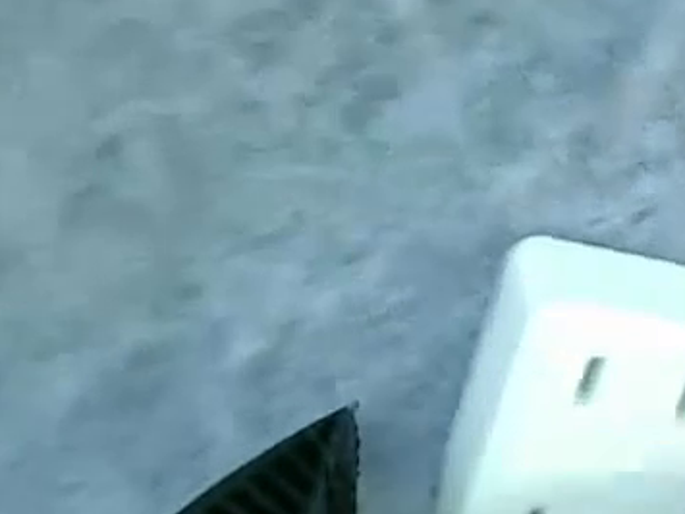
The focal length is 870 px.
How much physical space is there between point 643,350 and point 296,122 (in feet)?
0.163

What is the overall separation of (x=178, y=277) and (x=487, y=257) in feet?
0.135

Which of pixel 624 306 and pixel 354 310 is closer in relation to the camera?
pixel 624 306

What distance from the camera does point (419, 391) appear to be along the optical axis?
0.122 m

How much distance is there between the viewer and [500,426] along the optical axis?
0.103 meters

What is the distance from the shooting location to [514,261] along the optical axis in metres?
0.108

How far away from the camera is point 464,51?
0.104m

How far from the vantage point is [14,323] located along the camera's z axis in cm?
12.3

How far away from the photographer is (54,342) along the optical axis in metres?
0.124

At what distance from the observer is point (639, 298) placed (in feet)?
0.326

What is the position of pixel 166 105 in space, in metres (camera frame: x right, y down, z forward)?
(-0.021, -0.018, 0.110)

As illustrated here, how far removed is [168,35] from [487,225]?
4.5 centimetres

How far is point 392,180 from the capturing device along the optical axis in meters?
0.111

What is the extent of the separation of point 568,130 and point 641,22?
14 mm

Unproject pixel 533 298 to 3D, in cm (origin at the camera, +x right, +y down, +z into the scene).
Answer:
(2.2, 0.5, 9.8)

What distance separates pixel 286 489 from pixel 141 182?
1.70 inches

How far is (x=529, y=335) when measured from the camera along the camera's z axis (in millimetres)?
98

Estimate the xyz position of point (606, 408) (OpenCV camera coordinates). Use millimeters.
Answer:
(31, 18, 100)

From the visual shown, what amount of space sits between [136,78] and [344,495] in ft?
0.196

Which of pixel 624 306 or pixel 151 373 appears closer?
pixel 624 306

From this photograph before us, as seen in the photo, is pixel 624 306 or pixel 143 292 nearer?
pixel 624 306
